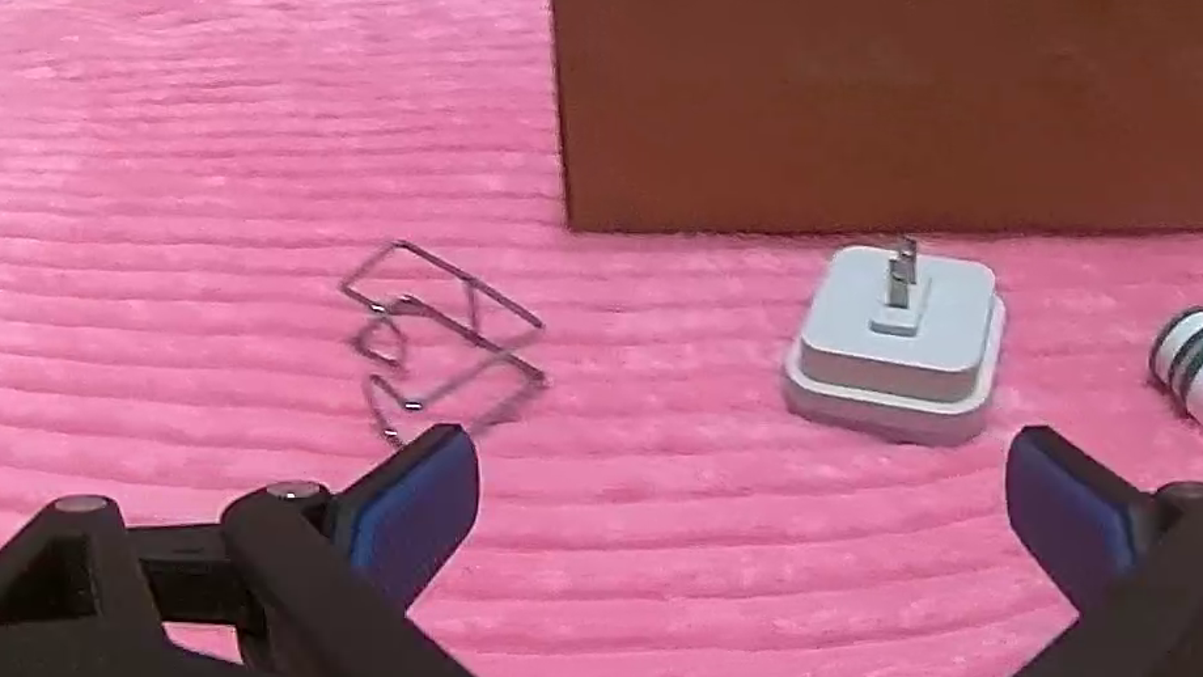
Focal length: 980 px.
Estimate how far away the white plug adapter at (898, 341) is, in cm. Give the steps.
Actual size: about 5.6 cm
Opposite edges: (876, 433), (920, 255)
Size in pixels = sqrt((920 - 876)^2 + (433 - 255)^2) = 183 px
Depth = focal length * actual size / size in pixels = 980 * 5.6 / 183 = 30.0 cm
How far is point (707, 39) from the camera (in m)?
0.324
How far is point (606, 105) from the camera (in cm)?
33.8
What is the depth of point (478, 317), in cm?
32.4
